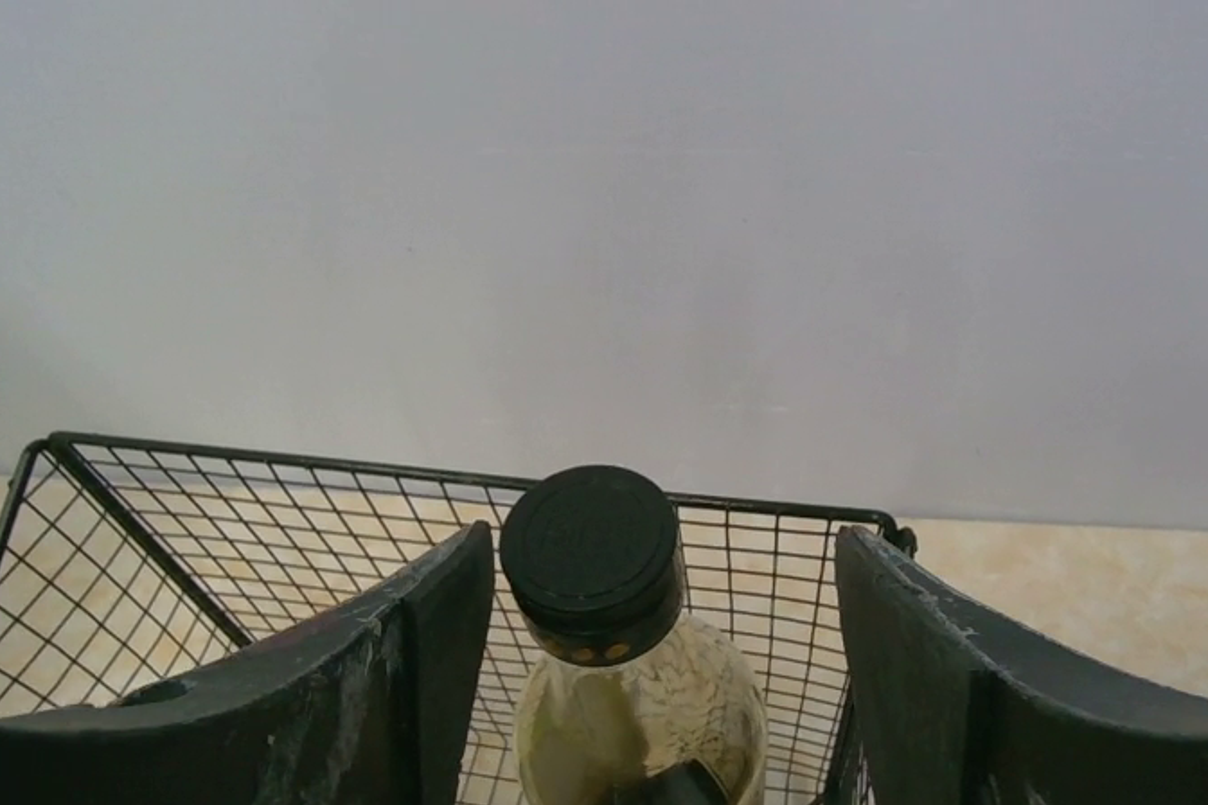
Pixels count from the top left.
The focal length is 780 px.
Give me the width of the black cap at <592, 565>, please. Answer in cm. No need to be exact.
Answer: 3cm wide.
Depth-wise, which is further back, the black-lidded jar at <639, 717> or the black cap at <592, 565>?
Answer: The black-lidded jar is deeper.
